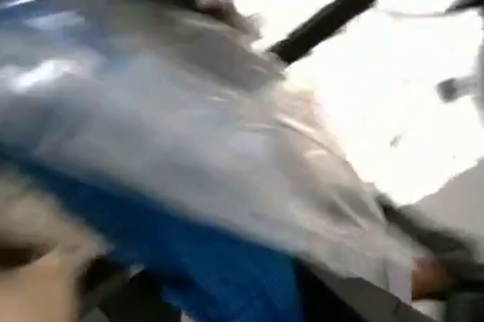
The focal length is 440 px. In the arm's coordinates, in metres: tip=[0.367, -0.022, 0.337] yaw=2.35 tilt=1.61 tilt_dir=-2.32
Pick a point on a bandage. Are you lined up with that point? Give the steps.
Bandage: at (255, 311)
Going straight down, the gripper lands: below the picture
Error right in the picture ≈ -0.001 m
Error up in the picture ≈ -0.023 m, ignoring height (the point only appears above the landing spot because of the viewpoint)
Picture right, in the arm's axes = (cos(yaw), sin(yaw)) = (cos(2.35), sin(2.35)) = (-0.703, 0.711)
Picture up, in the arm's axes = (-sin(yaw), cos(yaw)) = (-0.711, -0.703)
Move = error right × picture right + error up × picture up = -0.001 × (-0.703, 0.711) + (-0.023) × (-0.711, -0.703) = (0.017, 0.015) m
Target = tip + move = (0.367, -0.022) + (0.017, 0.015) = (0.384, -0.007) m
Distance to move = √(0.017² + 0.015²) = 0.023 m
Lined up (within 0.02 m)? 0.023 ≥ 0.02, so no
